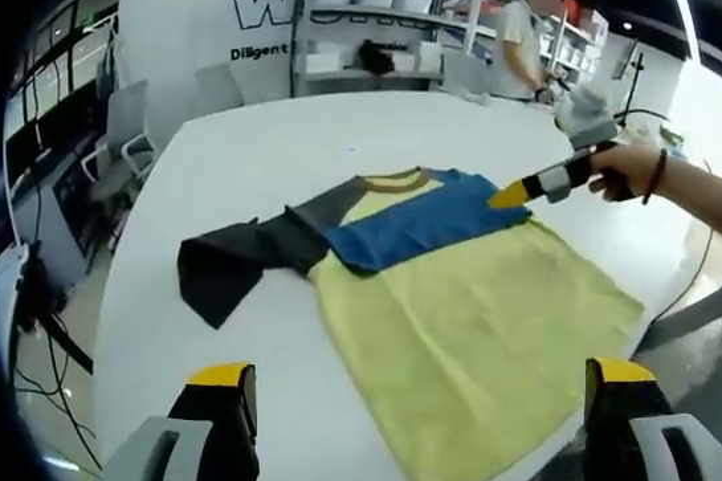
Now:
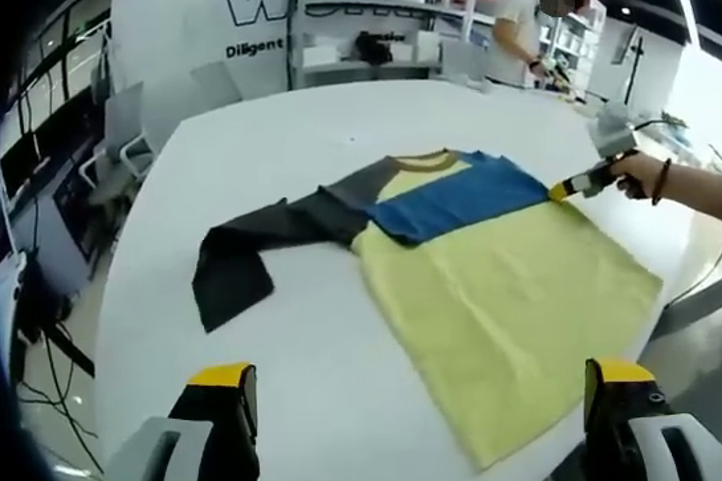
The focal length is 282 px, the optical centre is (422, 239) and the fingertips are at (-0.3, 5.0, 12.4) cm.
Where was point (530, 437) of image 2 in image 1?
[483, 479]
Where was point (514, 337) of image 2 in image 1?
[473, 373]
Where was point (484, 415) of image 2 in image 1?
[435, 456]
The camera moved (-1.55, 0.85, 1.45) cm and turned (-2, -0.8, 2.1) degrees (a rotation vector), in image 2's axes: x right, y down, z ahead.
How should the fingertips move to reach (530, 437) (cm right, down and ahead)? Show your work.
Same point in image 1: (483, 479)
Lens distortion: too large to triangulate
Depth ≈ 17.1 cm
Right of the camera ≈ 8.6 cm
Down from the camera ≈ 15.8 cm
From the fingertips = (right, down, depth) - fingertips = (8.6, 15.8, 17.1) - (-0.3, 5.0, 12.4) = (8.9, 10.8, 4.7) cm
Is that point where the fingertips would close? no
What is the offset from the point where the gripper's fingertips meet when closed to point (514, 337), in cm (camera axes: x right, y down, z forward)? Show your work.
Same point in image 1: (473, 373)
Lens distortion: too large to triangulate
Depth ≈ 24.3 cm
Right of the camera ≈ 8.6 cm
Down from the camera ≈ 9.1 cm
From the fingertips = (right, down, depth) - fingertips = (8.6, 9.1, 24.3) - (-0.3, 5.0, 12.4) = (8.9, 4.1, 11.9) cm
Is that point where the fingertips would close? no
